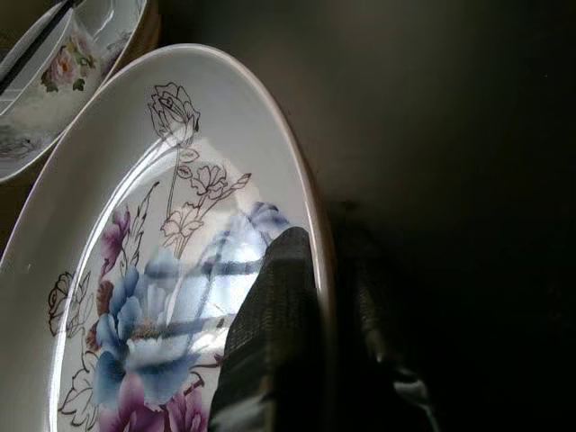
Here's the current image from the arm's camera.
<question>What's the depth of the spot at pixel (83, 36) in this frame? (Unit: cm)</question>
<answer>The spot at pixel (83, 36) sits about 26.5 cm away.</answer>
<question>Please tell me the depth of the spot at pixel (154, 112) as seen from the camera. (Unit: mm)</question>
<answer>157 mm.</answer>
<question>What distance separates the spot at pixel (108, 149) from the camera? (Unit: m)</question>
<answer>Looks like 0.174 m.</answer>
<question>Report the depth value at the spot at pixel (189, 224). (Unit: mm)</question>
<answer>The spot at pixel (189, 224) sits about 143 mm away.</answer>
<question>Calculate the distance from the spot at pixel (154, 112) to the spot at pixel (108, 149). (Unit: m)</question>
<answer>Just about 0.035 m.</answer>
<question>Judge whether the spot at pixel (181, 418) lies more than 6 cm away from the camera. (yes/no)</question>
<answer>Yes</answer>
